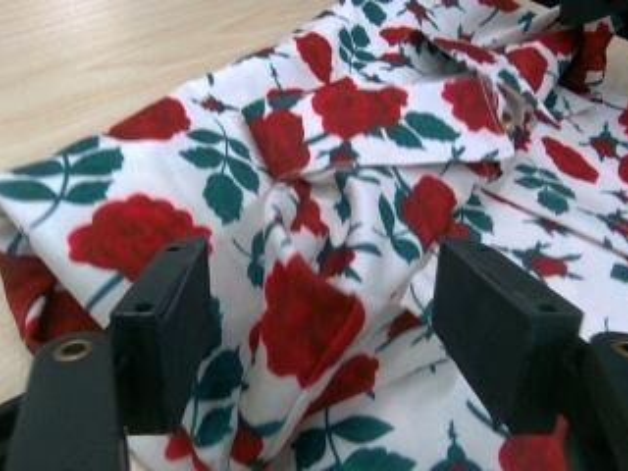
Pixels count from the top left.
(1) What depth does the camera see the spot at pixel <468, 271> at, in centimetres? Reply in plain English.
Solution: The camera is separated from the spot at pixel <468, 271> by 8.7 centimetres.
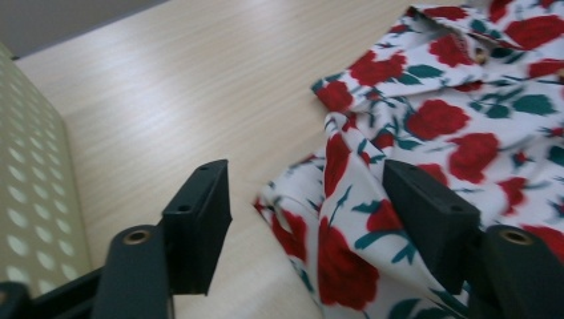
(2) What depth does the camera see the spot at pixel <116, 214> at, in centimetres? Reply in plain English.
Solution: The camera is separated from the spot at pixel <116, 214> by 18.2 centimetres.
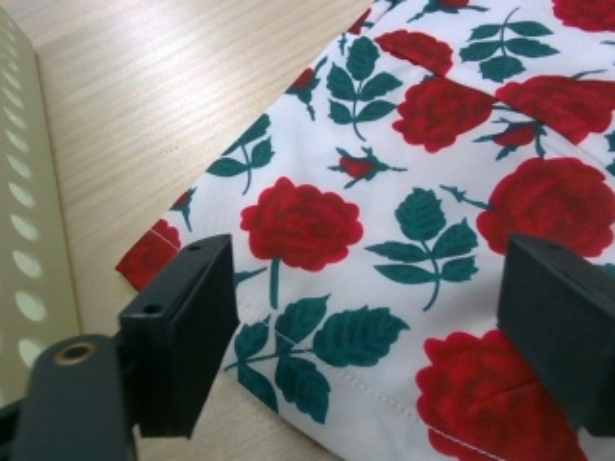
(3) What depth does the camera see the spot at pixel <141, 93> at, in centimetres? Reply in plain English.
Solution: The camera is separated from the spot at pixel <141, 93> by 19.3 centimetres.
